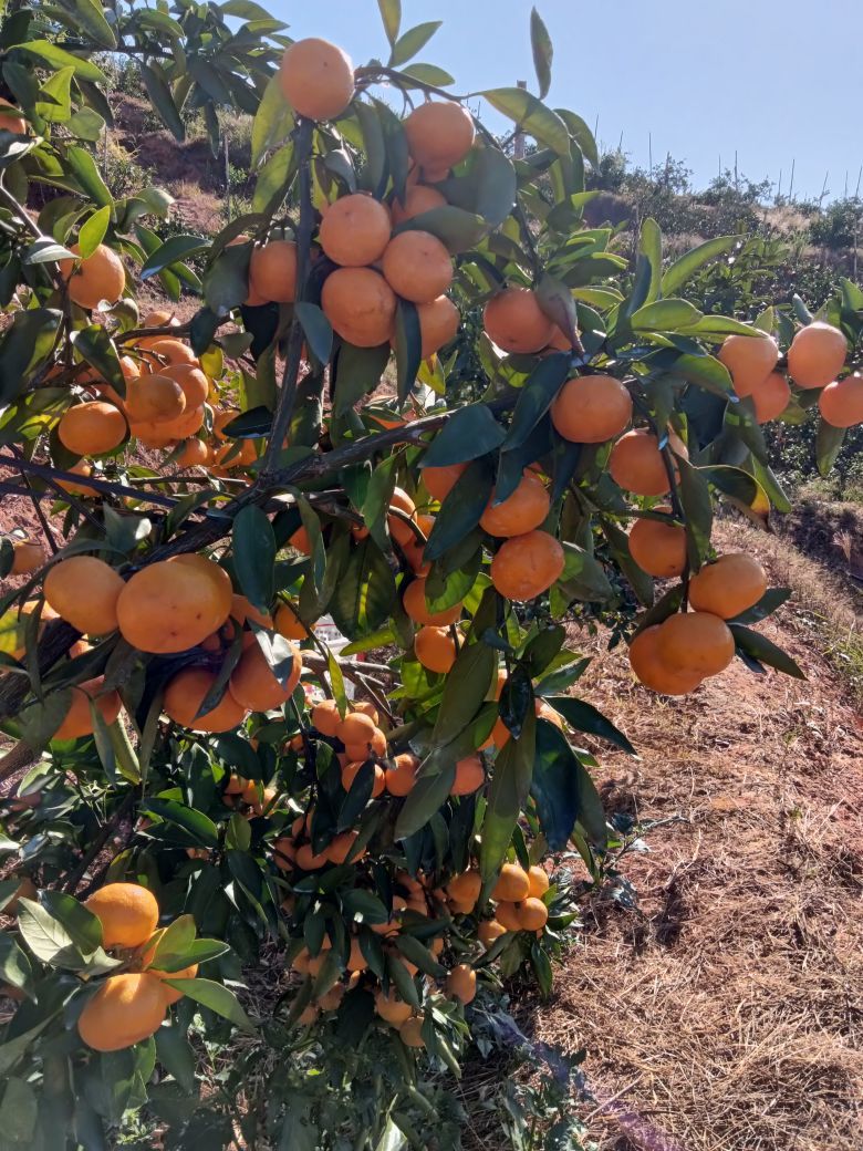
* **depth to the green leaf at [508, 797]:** 720 mm
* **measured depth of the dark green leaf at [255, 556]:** 627 mm
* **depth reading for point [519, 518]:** 645 mm
